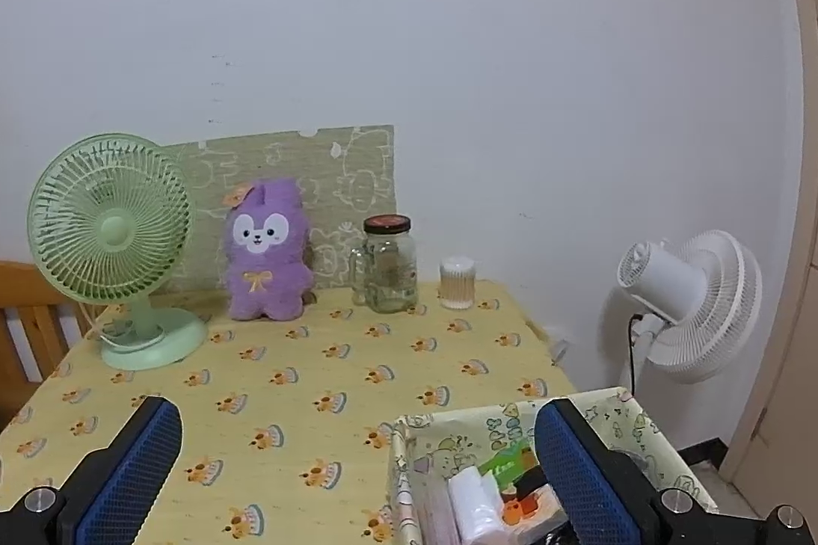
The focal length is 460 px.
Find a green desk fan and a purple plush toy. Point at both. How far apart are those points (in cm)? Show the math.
Green desk fan: pixel (108, 210), depth ~ 47.2 cm
Purple plush toy: pixel (271, 277), depth ~ 68.9 cm
Difference in the image plane ~ 17.4 cm
Depth difference = 68.9 - 47.2 = 21.7 cm
Distance = sqrt(difference in the image plane**2 + depth difference**2) = sqrt(17.4**2 + 21.7**2) = 27.8 cm
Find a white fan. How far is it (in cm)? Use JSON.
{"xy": [703, 291], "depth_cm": 63.4}
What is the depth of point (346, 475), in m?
0.40
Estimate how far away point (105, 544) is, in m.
0.07
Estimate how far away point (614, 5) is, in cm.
64.7
